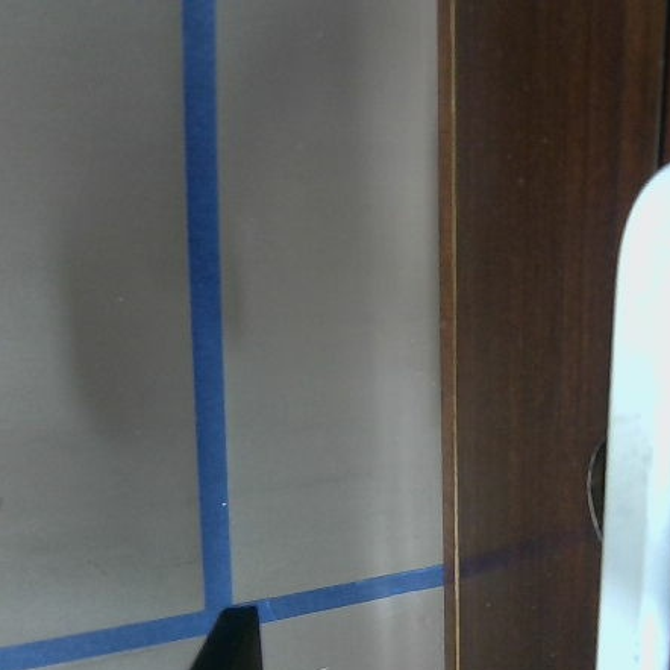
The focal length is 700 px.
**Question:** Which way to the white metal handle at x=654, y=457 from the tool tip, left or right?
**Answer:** right

